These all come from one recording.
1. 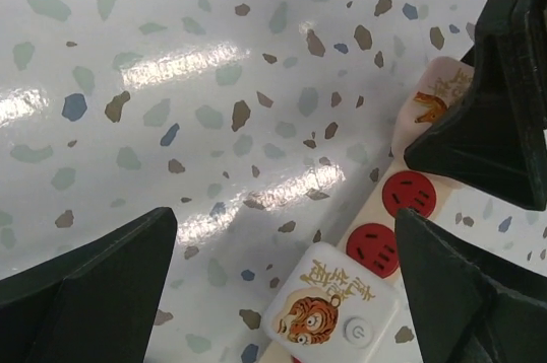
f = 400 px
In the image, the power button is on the right.
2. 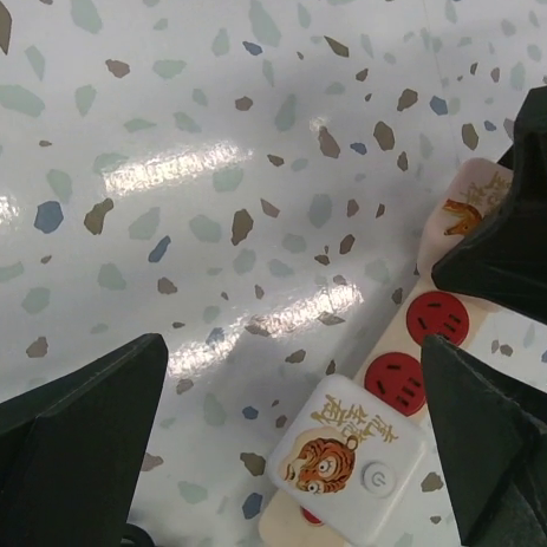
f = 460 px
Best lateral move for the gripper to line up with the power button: right.
